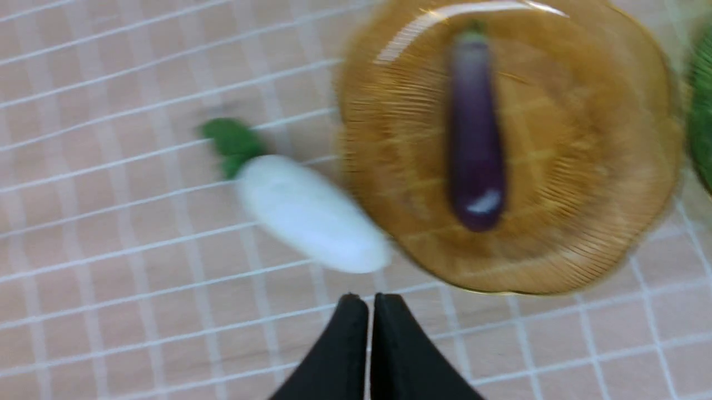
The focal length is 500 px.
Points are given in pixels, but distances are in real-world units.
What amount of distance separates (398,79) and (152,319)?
27.0 centimetres

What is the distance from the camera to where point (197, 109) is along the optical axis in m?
0.408

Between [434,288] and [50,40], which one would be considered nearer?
[434,288]

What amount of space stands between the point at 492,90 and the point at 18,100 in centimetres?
38.7

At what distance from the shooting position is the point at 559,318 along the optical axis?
0.366 meters

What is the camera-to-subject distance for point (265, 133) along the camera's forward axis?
0.401 metres

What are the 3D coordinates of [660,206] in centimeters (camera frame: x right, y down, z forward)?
(20.6, 0.0, 34.5)

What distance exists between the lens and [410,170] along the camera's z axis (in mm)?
384

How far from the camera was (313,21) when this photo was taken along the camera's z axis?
0.403m

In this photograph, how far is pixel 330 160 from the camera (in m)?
0.393

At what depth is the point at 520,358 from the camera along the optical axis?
36.7 cm

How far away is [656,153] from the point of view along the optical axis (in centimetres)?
33.8

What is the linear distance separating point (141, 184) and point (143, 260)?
61 millimetres

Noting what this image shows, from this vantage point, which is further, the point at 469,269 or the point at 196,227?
the point at 196,227

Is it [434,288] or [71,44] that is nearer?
[434,288]

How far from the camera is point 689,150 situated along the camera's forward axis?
35.0 cm

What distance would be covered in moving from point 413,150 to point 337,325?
0.298m

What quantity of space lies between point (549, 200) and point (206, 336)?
281 millimetres

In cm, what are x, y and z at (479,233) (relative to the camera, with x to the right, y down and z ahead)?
(9.0, 2.0, 37.2)

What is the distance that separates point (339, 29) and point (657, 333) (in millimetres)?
328

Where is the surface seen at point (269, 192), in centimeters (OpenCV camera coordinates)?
(-6.1, -0.9, 34.6)
